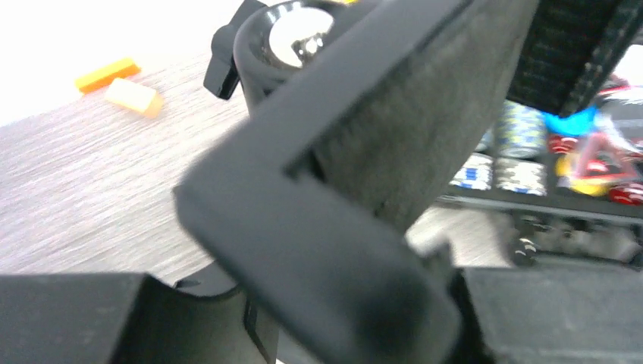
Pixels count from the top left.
Point <606, 139> farther than point <544, 318> by in cm? No need to be exact. Just the number.
29

Say whether point <614, 223> is located less than 20 cm from the camera that shot this.
No

For this image, determine the depth of point <153, 225>. [cm] No need to be exact. Just the number.
36

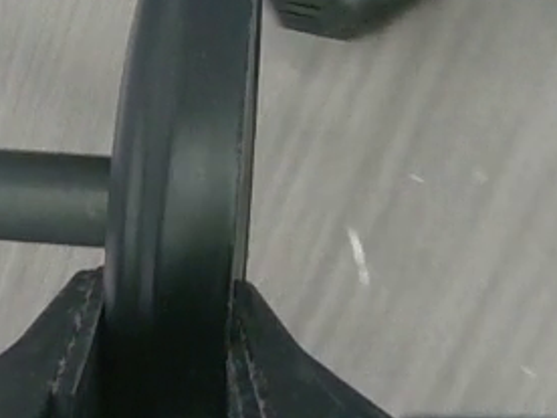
Say whether point <247, 314> is located less than 18 cm from the camera that shot this.
Yes

For this image, determine the depth of point <178, 180>. [cm] No need to be exact. Just the number.
11

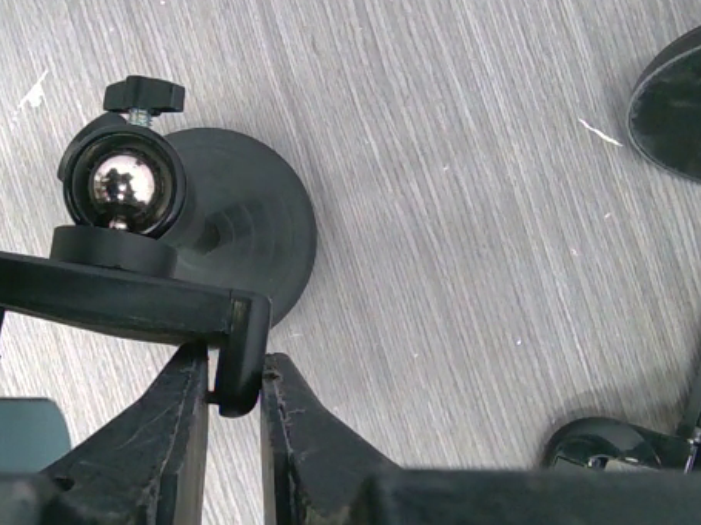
Say whether point <667, 336> is located less than 50 cm from the camera that shot this.
Yes

For this image, determine the depth of point <333, 114>. [cm] No need to be exact. Just the number.
35

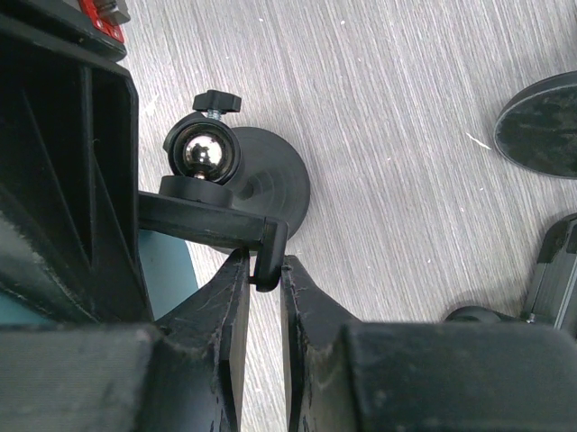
Say whether point <357, 169> is located less than 60 cm from the camera that shot this.
Yes

For this image, determine the depth of point <367, 51>. [cm] No need to be exact. Just the number.
35

